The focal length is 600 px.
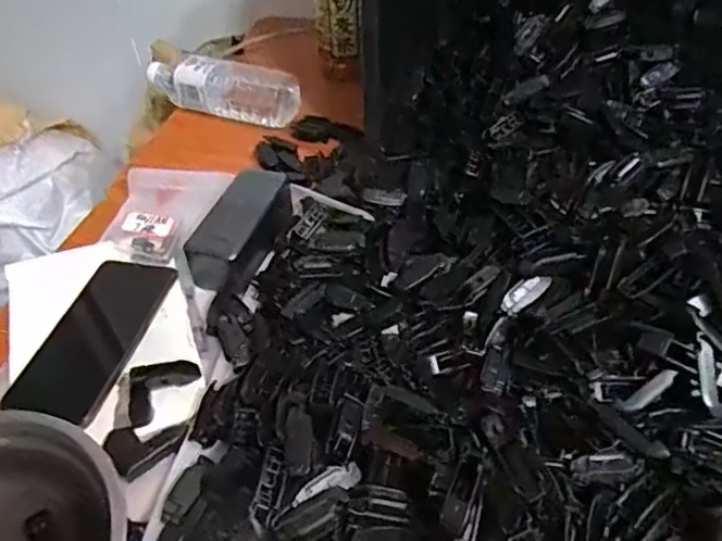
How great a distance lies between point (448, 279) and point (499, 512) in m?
0.200

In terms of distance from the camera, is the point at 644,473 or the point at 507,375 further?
the point at 507,375

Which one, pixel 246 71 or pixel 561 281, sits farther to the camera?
pixel 246 71

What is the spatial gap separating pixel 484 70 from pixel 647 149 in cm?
19.4

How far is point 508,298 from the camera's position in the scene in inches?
18.57

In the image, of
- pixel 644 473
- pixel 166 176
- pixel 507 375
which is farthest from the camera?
pixel 166 176

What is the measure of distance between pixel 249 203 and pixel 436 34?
304 millimetres

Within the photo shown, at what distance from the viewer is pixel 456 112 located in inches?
25.42

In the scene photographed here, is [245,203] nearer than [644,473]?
No

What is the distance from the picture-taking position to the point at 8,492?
0.396m

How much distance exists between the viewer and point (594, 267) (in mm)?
460

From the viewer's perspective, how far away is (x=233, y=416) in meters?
0.416

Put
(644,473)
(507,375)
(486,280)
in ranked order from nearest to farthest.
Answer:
1. (644,473)
2. (507,375)
3. (486,280)

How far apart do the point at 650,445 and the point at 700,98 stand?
1.225 feet

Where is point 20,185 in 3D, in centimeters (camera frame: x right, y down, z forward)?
(-59.2, -14.8, 103.9)

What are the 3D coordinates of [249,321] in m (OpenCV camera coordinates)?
(-0.091, 0.041, 0.489)

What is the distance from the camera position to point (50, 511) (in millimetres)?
396

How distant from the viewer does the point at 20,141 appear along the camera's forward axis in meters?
1.031

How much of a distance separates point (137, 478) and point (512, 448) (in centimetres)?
25.8

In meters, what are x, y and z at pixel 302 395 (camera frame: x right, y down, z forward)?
(-0.041, 0.088, 0.422)

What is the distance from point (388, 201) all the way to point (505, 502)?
29.8cm

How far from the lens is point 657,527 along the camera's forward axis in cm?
35.6

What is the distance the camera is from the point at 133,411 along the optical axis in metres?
0.453
